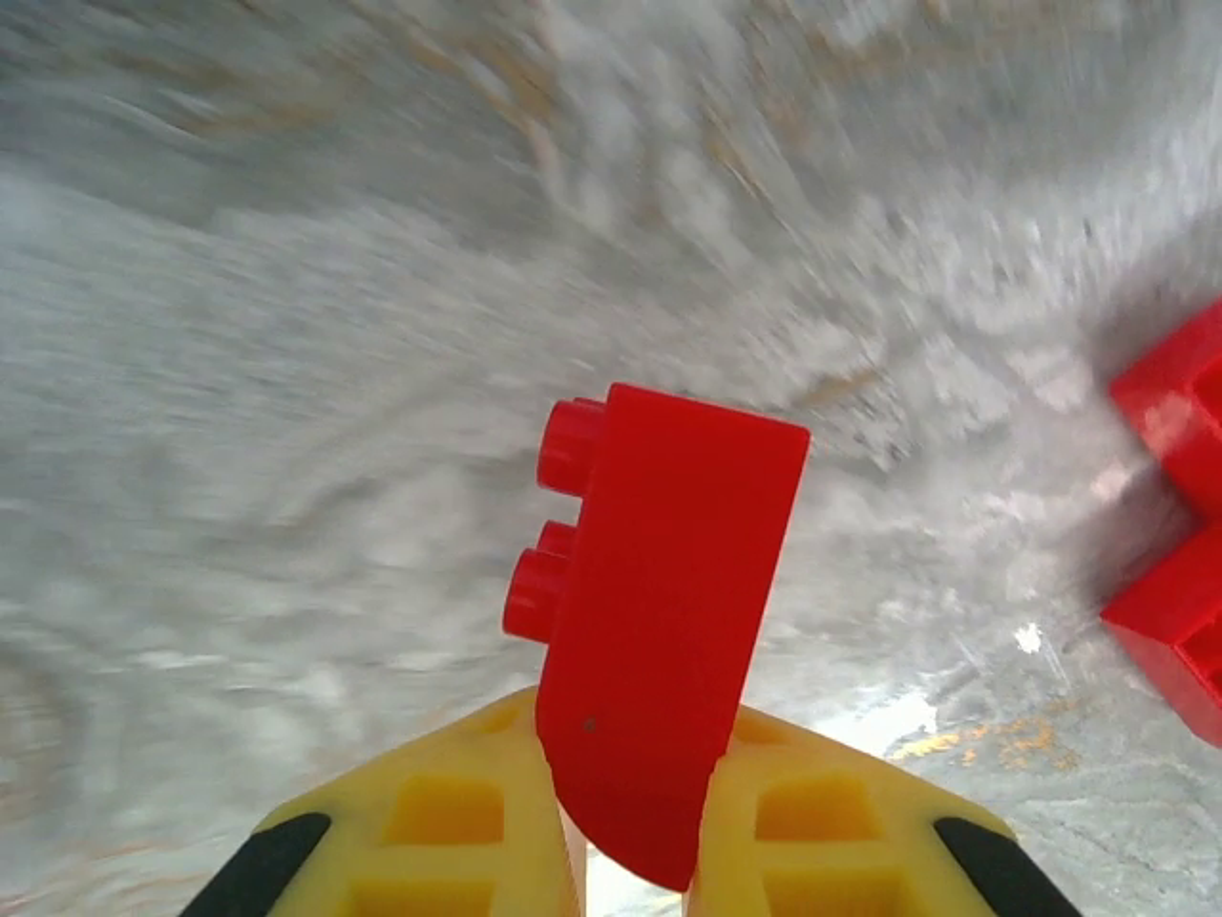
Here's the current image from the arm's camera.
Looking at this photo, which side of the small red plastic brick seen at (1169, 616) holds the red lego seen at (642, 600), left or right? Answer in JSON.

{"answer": "left"}

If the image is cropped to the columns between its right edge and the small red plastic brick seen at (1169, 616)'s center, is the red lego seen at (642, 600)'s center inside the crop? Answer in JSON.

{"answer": "no"}

